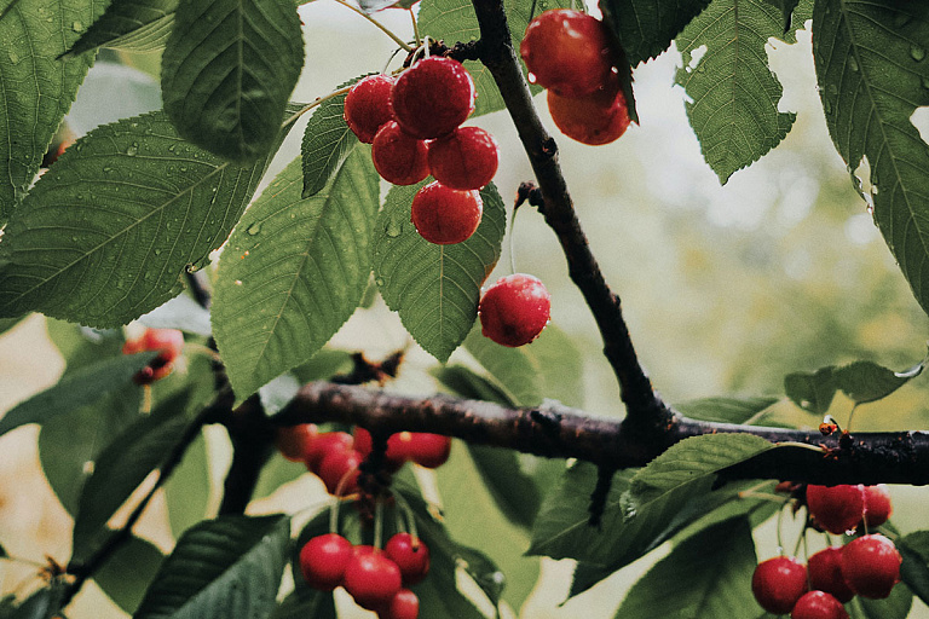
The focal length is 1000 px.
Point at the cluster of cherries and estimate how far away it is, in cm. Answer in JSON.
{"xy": [428, 143], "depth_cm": 25.6}
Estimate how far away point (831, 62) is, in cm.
23.4
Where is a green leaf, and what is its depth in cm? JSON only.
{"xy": [293, 272], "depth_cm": 31.4}
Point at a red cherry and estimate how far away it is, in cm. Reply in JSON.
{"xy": [566, 52], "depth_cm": 21.4}
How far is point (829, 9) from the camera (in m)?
0.23
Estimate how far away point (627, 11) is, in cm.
21.2
